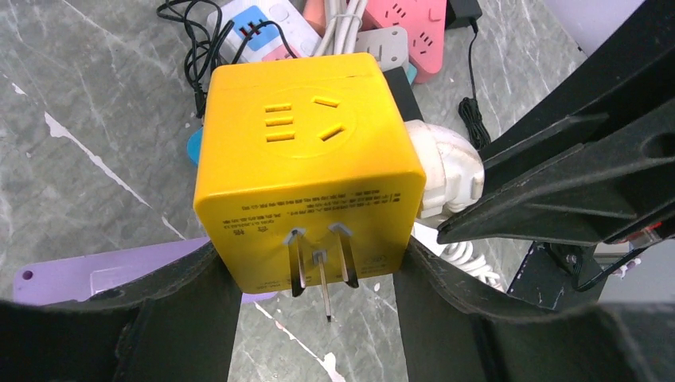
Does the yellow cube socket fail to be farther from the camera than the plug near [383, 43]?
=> yes
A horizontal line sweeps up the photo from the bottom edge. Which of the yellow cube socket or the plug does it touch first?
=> the yellow cube socket
